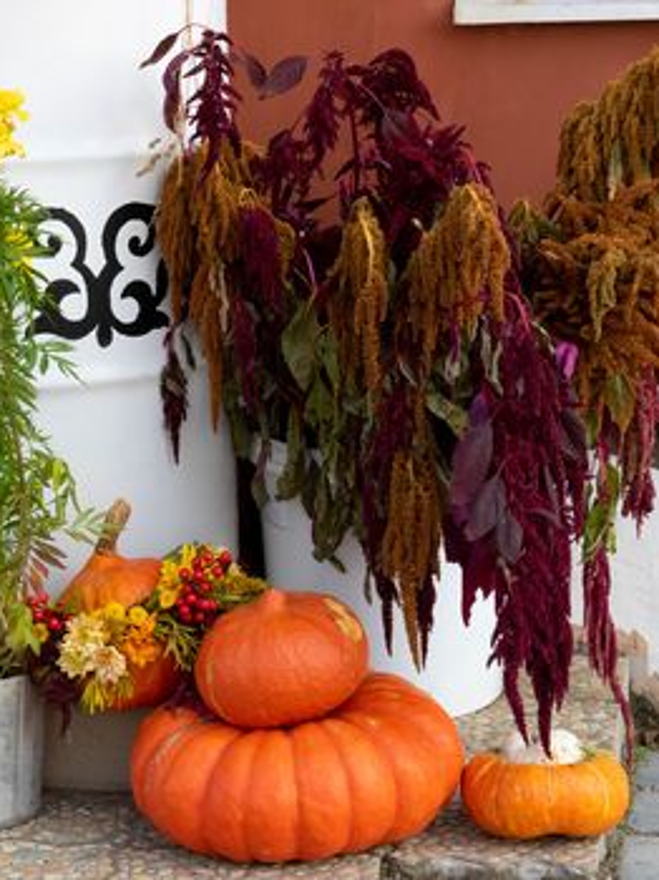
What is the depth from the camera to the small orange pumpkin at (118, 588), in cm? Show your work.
Edge pixels: (117, 498), (148, 707)
True size across the view ≈ 38.2 cm
Apparent size = sqrt((148 - 117)^2 + (707 - 498)^2) = 211 px
Focal length ≈ 2180 px
Distance = focal length * true size / apparent size = 2180 * 38.2 / 211 = 394.7 cm
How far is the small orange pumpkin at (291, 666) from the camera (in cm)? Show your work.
Edge pixels: (193, 667), (369, 666)
True size across the view ≈ 30.3 cm
Apparent size = sqrt((369 - 193)^2 + (667 - 666)^2) = 176 px
Distance = focal length * true size / apparent size = 2180 * 30.3 / 176 = 375.3 cm
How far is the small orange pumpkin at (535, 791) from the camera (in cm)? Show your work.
Edge pixels: (460, 787), (629, 780)
True size across the view ≈ 29.3 cm
Apparent size = sqrt((629 - 460)^2 + (787 - 780)^2) = 169 px
Distance = focal length * true size / apparent size = 2180 * 29.3 / 169 = 378.0 cm
